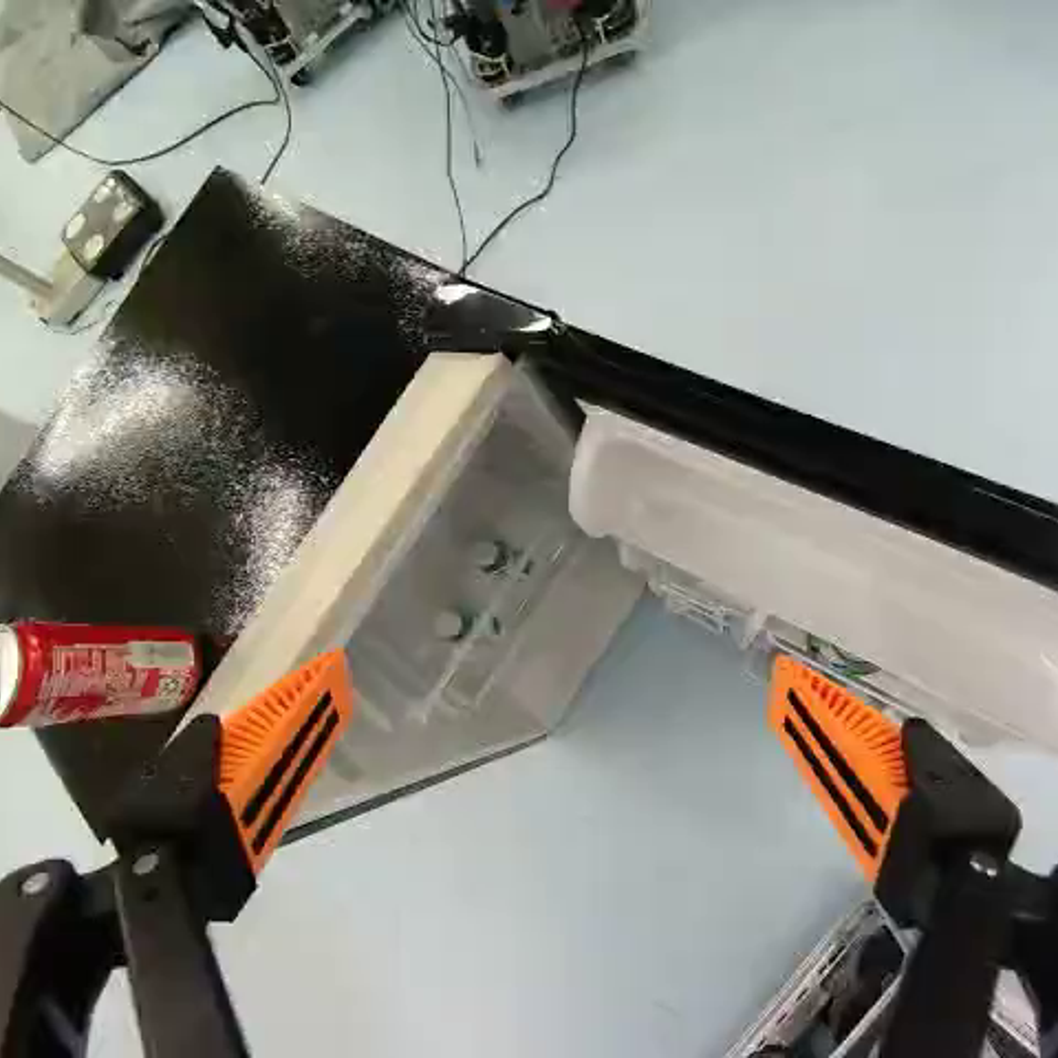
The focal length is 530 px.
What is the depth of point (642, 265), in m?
1.271
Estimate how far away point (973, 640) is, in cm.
29.7
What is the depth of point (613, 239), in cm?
131.0
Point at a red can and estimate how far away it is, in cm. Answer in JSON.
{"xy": [40, 673], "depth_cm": 27.1}
